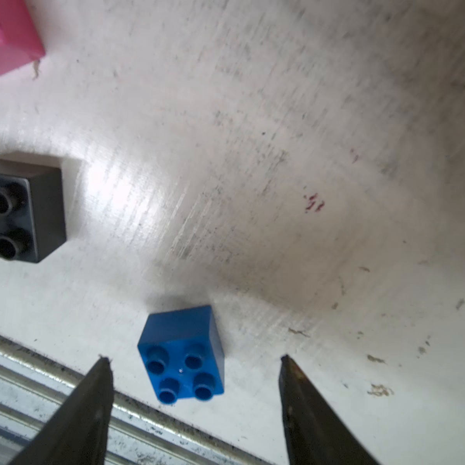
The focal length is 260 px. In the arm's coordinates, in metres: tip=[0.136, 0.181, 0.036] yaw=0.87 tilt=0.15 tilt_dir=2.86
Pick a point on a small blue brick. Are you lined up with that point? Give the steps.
Small blue brick: at (183, 354)
Spot straight below the gripper: (200, 347)
Error right in the picture ≈ -0.007 m
Error up in the picture ≈ -0.004 m
Picture right, in the arm's axes = (cos(yaw), sin(yaw)) = (cos(0.87), sin(0.87)) = (0.645, 0.764)
Picture up, in the arm's axes = (-sin(yaw), cos(yaw)) = (-0.764, 0.645)
Move = error right × picture right + error up × picture up = -0.007 × (0.645, 0.764) + (-0.004) × (-0.764, 0.645) = (-0.001, -0.008) m
Goal = tip + move = (0.136, 0.181) + (-0.001, -0.008) = (0.135, 0.173) m
Length of the move = √((-0.001)² + (-0.008)²) = 0.008 m
Lined up (within 0.02 m)? 0.008 < 0.02, so yes
